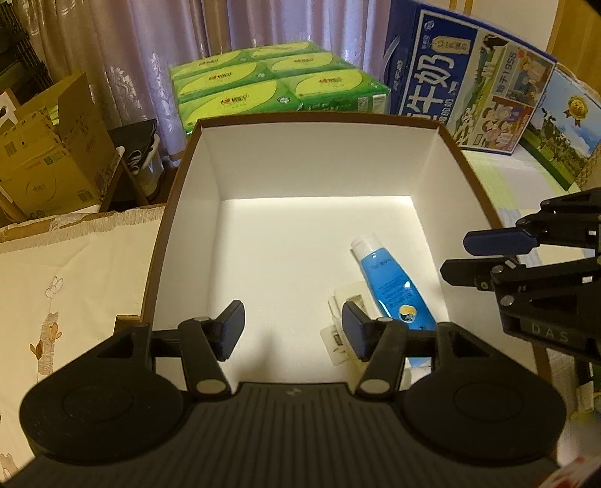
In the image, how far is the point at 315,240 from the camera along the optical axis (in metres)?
0.301

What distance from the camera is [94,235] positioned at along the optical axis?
0.640m

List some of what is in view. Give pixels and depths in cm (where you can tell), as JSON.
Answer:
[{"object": "blue milk carton", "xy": [469, 75], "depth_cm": 28.4}, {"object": "cream cloth", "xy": [67, 270], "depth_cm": 58.0}, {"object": "white cap", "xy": [366, 245], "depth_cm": 26.8}, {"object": "brown-rimmed white box", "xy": [176, 195], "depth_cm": 19.3}, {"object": "clear plastic tray", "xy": [352, 291]}]

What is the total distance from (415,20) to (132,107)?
1450 mm

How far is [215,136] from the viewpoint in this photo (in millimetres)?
250

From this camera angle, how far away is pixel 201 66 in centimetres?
36.3

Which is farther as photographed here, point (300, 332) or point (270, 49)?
point (270, 49)

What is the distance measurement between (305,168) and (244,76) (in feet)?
0.551

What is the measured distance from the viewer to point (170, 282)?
172 mm

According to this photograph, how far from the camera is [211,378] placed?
0.063 meters

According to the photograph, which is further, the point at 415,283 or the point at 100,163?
the point at 100,163

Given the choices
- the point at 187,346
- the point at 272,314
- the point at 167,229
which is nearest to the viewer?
the point at 187,346

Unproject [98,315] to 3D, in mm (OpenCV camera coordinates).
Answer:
(-456, 178, 518)

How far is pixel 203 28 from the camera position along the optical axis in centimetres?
90.9

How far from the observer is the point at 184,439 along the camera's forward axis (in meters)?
0.042

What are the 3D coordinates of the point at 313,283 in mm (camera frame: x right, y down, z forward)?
(19, 44, 273)

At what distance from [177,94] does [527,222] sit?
39.0cm

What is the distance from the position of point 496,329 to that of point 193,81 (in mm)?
445
